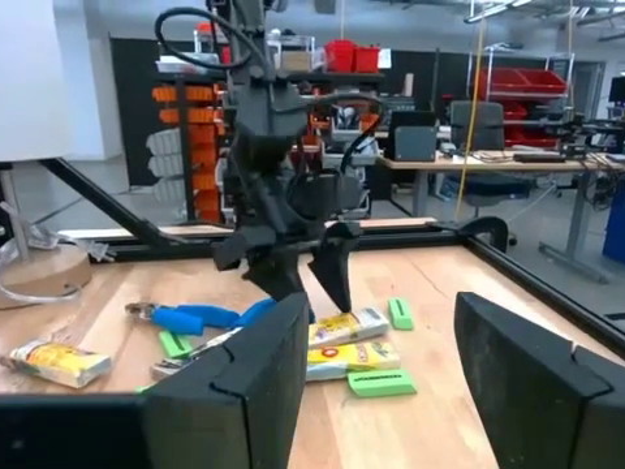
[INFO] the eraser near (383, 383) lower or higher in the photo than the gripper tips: lower
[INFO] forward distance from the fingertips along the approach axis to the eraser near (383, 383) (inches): 7.8
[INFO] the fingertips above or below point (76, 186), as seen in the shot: below
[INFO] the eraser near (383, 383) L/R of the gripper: right
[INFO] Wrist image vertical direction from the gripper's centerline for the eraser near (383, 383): down
